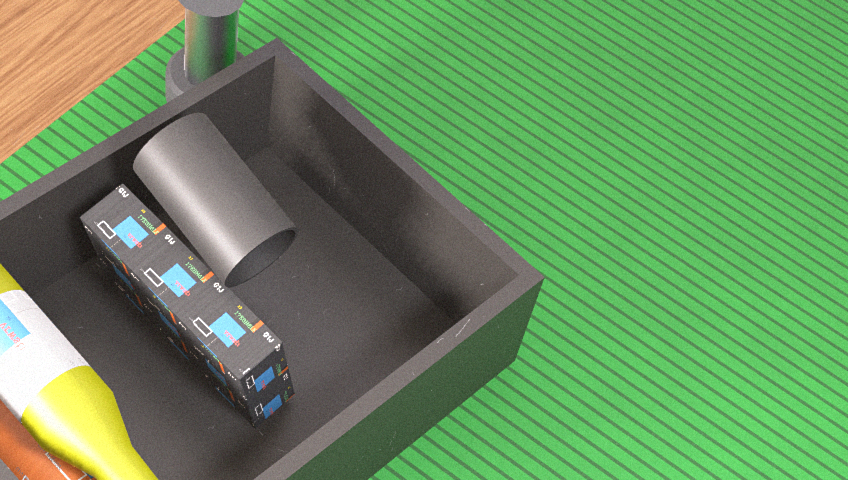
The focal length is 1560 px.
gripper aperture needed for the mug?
approximately 2.6 in

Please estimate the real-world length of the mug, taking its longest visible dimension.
approximately 5.0 in

